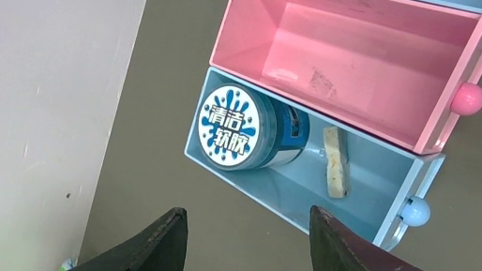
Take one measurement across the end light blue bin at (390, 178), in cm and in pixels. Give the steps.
Physical size ≈ 17.8 cm
Edge pixels: (192, 124), (425, 213)
Size in the image = sqrt((425 - 192)^2 + (213 - 124)^2) = 249 px
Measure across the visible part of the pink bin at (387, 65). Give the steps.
Physical size ≈ 17.9 cm
Edge pixels: (218, 36), (480, 89)
Size in the image = sqrt((480 - 218)^2 + (89 - 36)^2) = 267 px
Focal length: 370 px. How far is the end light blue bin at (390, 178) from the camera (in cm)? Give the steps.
Distance from the camera = focal length * physical size / size in the image = 370 * 17.8 / 249 = 26.4 cm
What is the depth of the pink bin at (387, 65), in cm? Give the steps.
Distance from the camera = focal length * physical size / size in the image = 370 * 17.9 / 267 = 24.8 cm
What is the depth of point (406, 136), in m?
0.260
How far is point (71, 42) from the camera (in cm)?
38.8
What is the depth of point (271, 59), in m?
0.329
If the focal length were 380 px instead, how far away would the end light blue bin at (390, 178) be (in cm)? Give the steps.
Distance from the camera = focal length * physical size / size in the image = 380 * 17.8 / 249 = 27.2 cm
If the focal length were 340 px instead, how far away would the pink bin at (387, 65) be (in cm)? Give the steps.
Distance from the camera = focal length * physical size / size in the image = 340 * 17.9 / 267 = 22.8 cm
